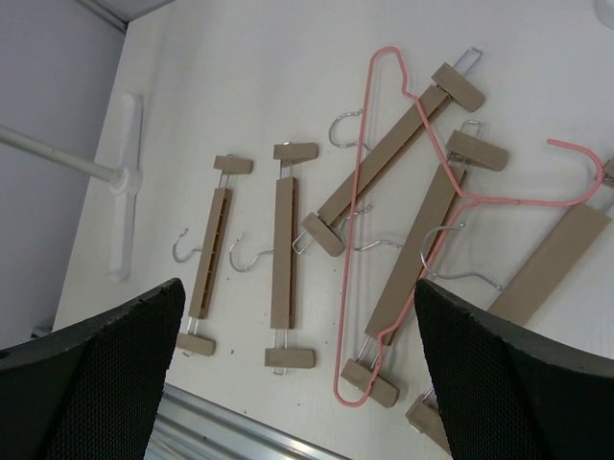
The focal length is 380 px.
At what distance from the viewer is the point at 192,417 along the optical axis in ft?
1.625

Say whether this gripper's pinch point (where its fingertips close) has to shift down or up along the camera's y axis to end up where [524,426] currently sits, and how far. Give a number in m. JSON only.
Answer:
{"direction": "down", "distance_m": 0.019}

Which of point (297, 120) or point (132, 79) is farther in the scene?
point (132, 79)

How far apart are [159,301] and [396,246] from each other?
0.306 m

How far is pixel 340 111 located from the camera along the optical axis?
47.2cm

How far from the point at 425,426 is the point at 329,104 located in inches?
14.90

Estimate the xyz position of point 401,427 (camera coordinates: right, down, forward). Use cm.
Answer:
(9.0, 18.5, 35.3)

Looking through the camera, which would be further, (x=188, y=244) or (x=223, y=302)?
(x=188, y=244)

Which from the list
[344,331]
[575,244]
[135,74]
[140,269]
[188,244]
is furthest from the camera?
[135,74]

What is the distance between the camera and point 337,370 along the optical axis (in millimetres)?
386

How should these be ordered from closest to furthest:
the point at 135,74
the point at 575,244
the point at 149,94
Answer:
the point at 575,244
the point at 149,94
the point at 135,74

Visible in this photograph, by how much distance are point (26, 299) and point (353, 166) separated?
74.2 cm

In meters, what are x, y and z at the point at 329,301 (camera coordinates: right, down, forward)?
(0.026, 0.077, 0.424)

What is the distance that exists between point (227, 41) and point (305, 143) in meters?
0.294

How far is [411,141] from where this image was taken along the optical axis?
0.405 m

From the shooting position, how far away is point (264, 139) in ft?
1.753

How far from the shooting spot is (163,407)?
527 millimetres

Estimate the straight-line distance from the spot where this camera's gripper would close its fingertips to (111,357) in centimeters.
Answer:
7.2

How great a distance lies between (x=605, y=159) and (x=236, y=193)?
16.57 inches

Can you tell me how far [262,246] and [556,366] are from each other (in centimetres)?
43.9

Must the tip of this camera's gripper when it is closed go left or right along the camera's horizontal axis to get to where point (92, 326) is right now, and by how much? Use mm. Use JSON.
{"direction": "left", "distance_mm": 51}

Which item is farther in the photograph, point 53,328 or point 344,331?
point 53,328

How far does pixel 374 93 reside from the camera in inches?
17.72

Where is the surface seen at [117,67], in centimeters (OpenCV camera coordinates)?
(-45.6, -40.0, 89.6)

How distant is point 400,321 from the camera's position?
35.8 cm

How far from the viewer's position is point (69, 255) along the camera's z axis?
2.713 ft

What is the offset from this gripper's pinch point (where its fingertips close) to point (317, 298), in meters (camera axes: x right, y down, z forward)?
(0.015, 0.055, 0.284)
